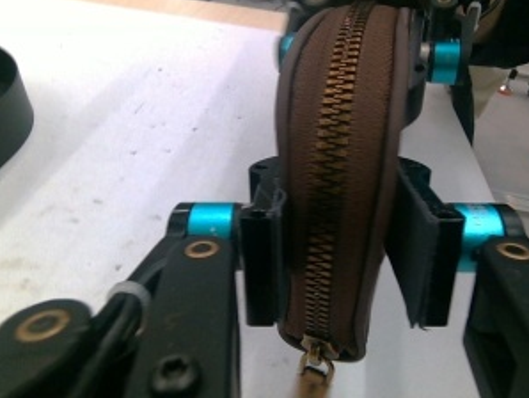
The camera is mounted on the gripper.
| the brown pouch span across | 2.5 cm. |
